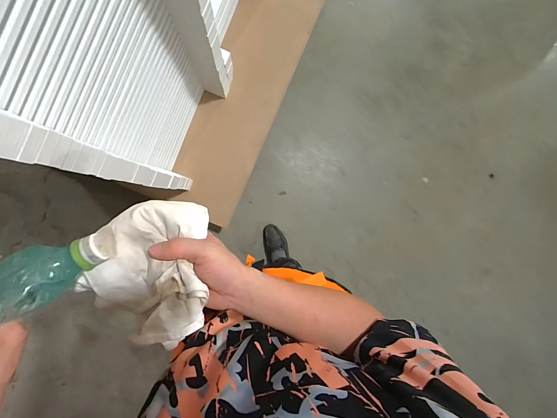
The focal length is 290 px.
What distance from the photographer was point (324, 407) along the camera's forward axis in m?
0.25

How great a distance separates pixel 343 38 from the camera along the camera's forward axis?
56.51 inches

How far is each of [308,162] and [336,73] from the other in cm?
51.3

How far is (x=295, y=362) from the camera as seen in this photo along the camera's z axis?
312 millimetres

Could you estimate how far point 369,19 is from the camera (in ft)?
4.54

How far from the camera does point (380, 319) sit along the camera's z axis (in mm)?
377

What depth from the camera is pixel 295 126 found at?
1354 millimetres

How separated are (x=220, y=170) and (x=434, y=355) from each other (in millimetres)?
1026

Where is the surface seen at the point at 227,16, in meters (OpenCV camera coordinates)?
(-0.198, -0.752, 1.138)

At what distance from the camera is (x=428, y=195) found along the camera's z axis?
1426mm

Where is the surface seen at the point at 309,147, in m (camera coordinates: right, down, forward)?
(0.149, -0.291, 1.381)

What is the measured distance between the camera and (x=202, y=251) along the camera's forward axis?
1.006 feet

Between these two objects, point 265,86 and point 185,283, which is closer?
point 185,283

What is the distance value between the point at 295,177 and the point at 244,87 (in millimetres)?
437

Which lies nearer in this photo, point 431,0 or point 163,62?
point 163,62

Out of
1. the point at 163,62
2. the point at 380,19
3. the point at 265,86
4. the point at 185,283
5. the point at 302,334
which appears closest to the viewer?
the point at 185,283

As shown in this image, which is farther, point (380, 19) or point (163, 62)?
point (380, 19)

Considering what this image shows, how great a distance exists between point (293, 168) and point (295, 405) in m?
1.15

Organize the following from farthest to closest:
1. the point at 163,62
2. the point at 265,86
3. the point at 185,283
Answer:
1. the point at 265,86
2. the point at 163,62
3. the point at 185,283

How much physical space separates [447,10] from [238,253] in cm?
151.4

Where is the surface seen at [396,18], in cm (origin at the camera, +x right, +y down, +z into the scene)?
(54.6, -88.1, 135.0)

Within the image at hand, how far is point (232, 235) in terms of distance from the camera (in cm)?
133.7

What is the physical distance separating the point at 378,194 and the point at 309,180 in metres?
0.39
